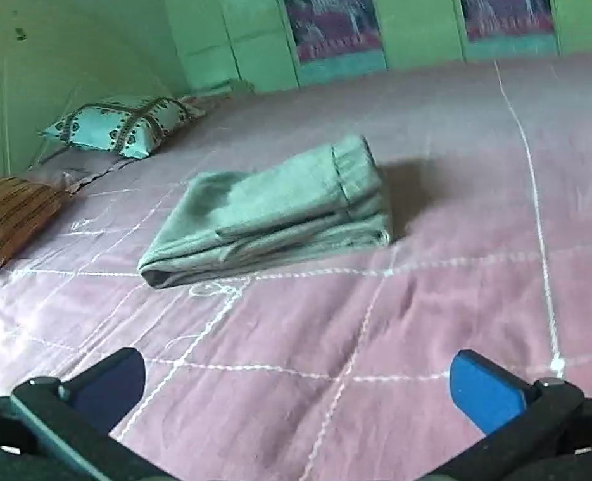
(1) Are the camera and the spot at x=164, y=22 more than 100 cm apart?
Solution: Yes
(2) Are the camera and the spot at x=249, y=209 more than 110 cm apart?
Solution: No
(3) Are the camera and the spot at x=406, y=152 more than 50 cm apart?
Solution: Yes
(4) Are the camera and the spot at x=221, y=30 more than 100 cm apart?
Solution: Yes
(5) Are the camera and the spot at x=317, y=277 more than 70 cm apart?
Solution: No
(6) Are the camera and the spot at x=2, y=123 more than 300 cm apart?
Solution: No
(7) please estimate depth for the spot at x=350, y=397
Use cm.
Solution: Judging by eye, the spot at x=350, y=397 is 28.3 cm from the camera.
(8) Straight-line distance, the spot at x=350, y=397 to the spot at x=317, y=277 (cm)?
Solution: A string stretched from the spot at x=350, y=397 to the spot at x=317, y=277 would measure 16.0 cm.
